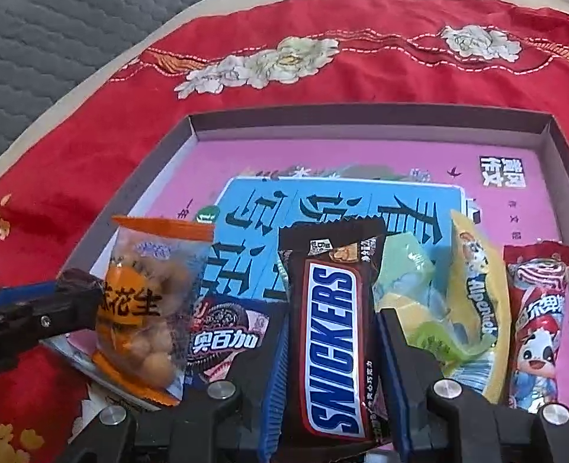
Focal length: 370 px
Is point (256, 459) farther from the camera than point (484, 281)? No
Depth to point (508, 199), please. 7.6 inches
what depth is point (299, 370) at 3.9 inches
How far off is point (65, 287) from whoever took this picture? 6.4 inches
Which one's further back, point (60, 76) or point (489, 145)? Point (60, 76)
